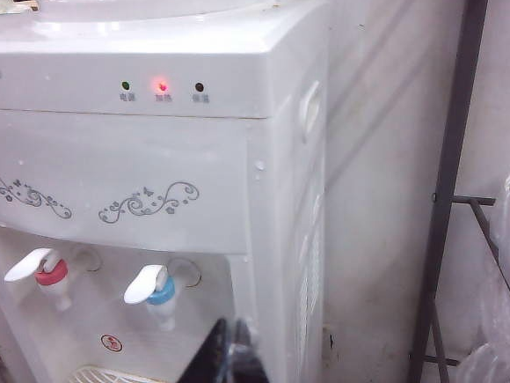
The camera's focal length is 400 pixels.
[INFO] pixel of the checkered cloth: not in frame
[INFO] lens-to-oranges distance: no oranges visible
